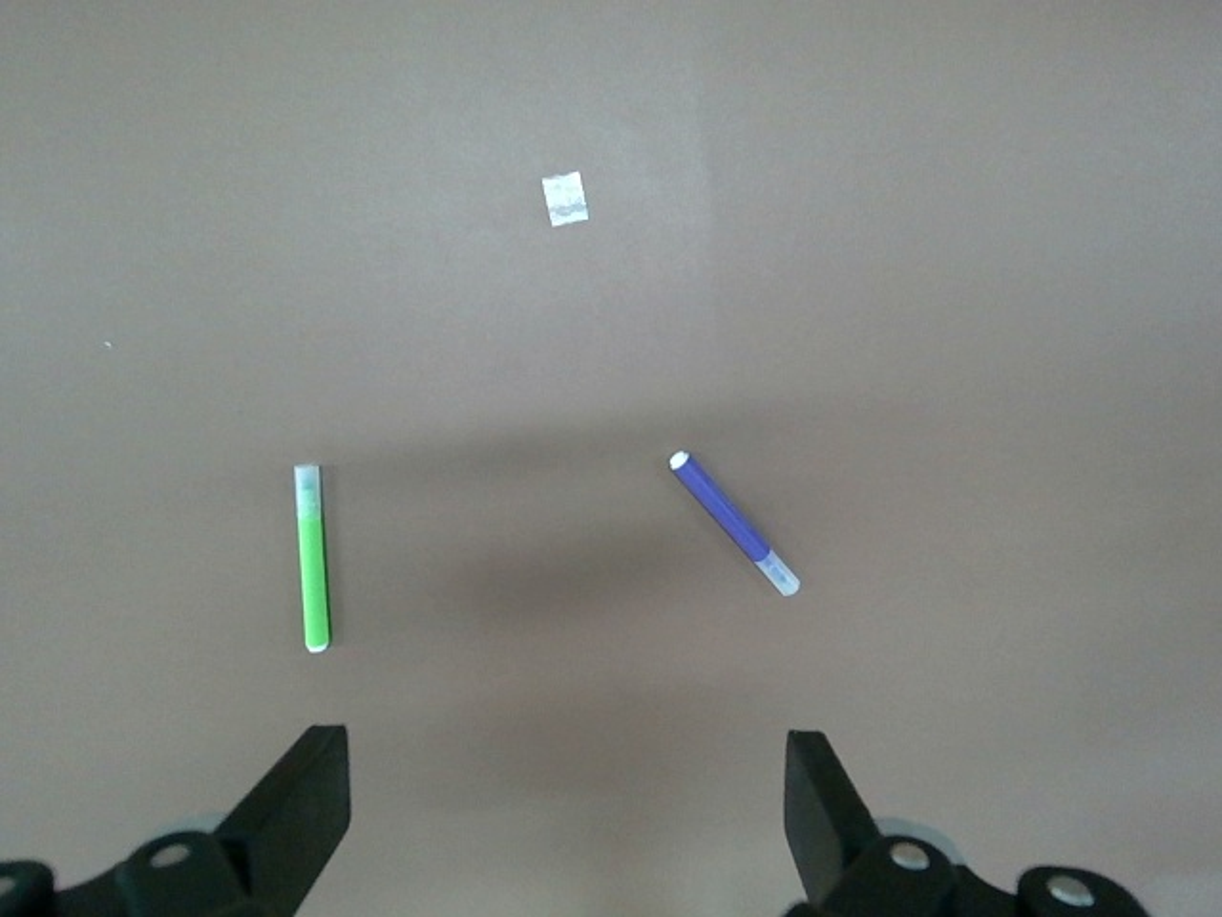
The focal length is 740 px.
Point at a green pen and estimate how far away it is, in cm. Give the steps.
Position in the image: (316, 616)
Opposite edges: (307, 464), (318, 651)
Span in pixels = sqrt((318 - 307)**2 + (651 - 464)**2) = 187 px
Real span ~ 13.3 cm
Depth = focal length * real span / span in pixels = 740 * 13.3 / 187 = 52.6 cm
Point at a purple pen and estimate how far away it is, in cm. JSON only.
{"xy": [684, 467], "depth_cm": 50.4}
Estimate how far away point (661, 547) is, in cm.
52.4
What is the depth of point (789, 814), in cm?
14.5
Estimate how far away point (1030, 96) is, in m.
0.47
